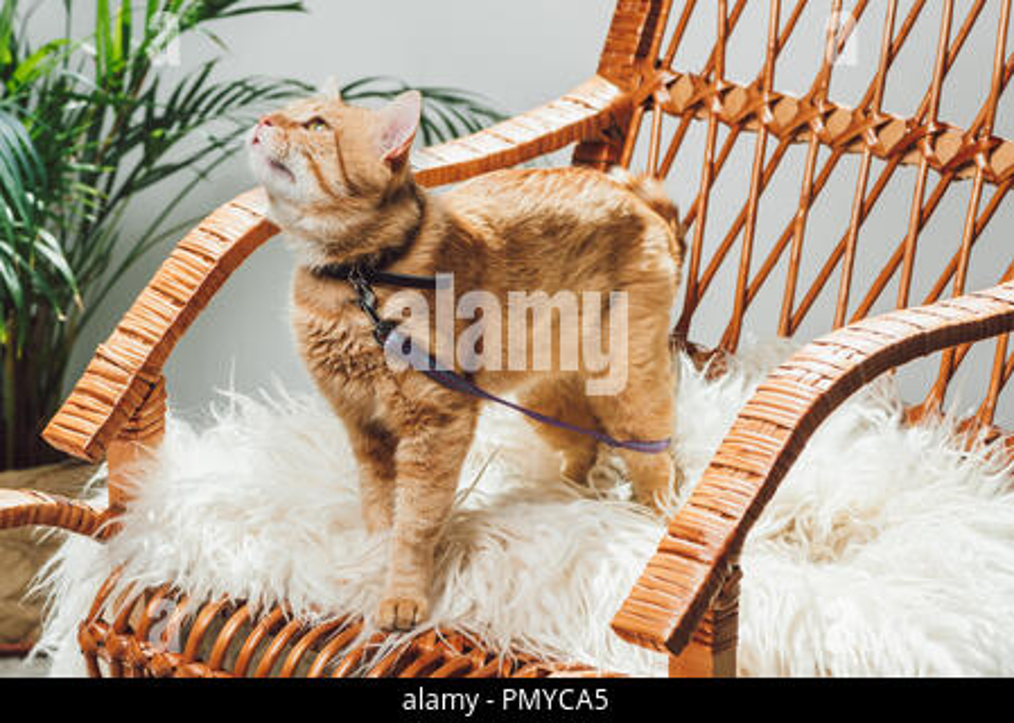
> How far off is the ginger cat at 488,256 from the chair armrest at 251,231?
About 0.21m, straight-line.
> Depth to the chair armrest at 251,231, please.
Maybe 1.30m.
